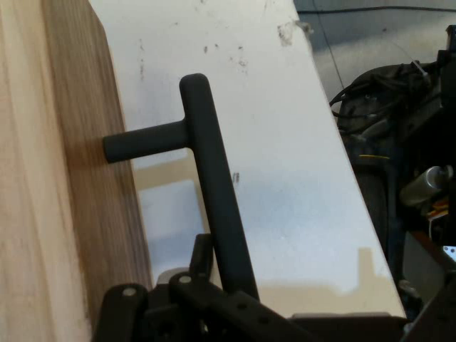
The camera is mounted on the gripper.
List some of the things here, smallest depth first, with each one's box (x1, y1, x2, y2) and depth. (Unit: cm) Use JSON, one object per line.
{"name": "black cable", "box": [373, 75, 408, 92], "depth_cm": 67.6}
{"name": "black cable", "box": [340, 97, 403, 135], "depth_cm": 68.6}
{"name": "black cable", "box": [330, 80, 371, 106], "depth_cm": 72.5}

